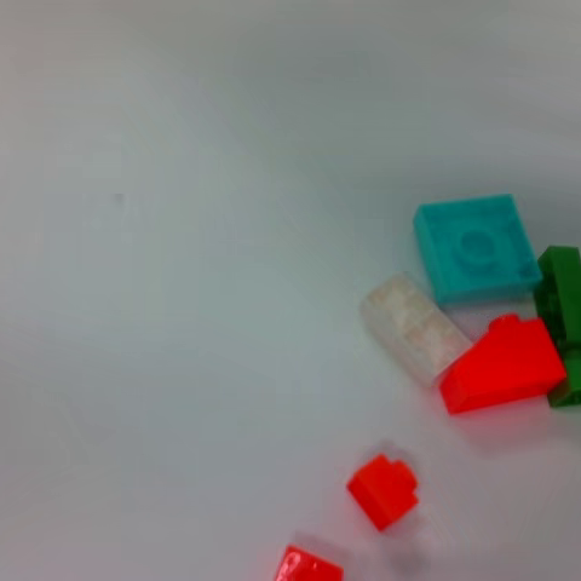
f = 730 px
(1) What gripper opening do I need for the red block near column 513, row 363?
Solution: about 1.3 inches
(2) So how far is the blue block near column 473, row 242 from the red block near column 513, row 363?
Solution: about 1.7 inches
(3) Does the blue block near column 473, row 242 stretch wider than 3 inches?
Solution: no
